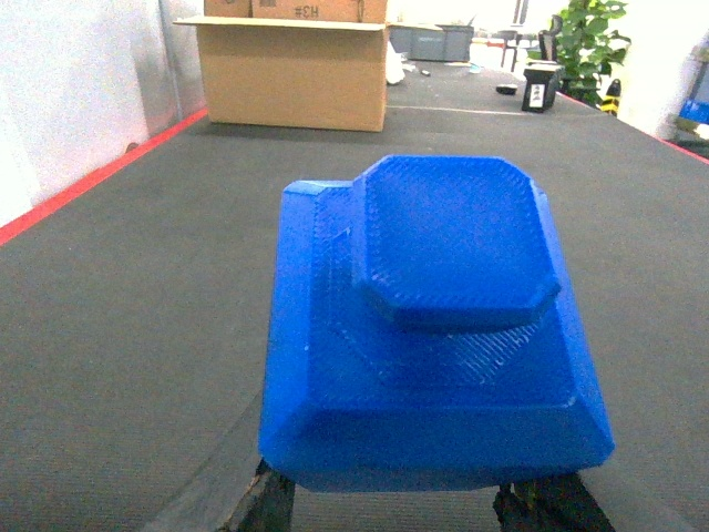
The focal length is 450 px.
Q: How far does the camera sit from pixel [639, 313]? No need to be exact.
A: 20 in
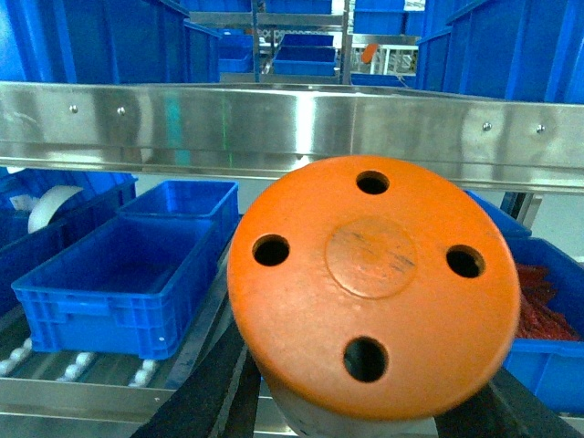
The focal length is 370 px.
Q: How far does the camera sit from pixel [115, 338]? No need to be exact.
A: 29 in
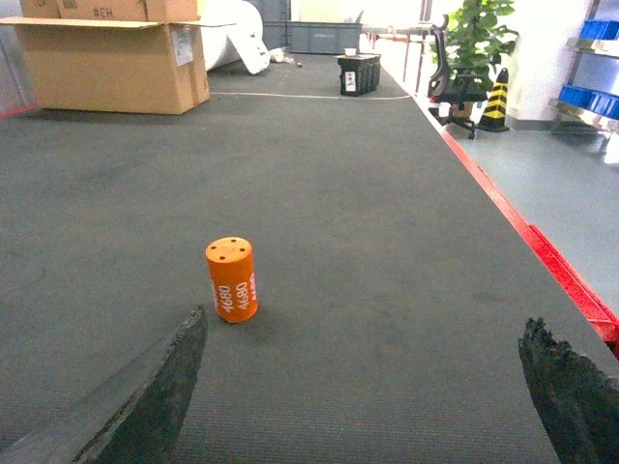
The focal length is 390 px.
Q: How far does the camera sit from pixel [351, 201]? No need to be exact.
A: 27 in
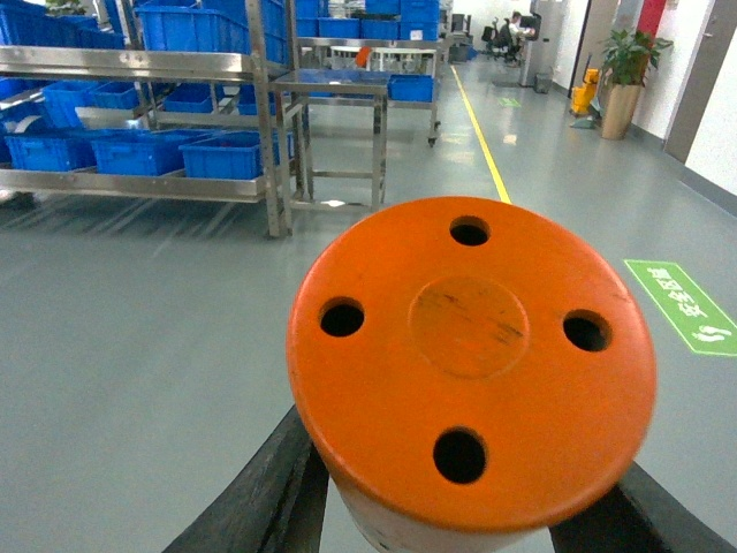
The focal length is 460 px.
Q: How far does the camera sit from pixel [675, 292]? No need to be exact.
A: 84 in
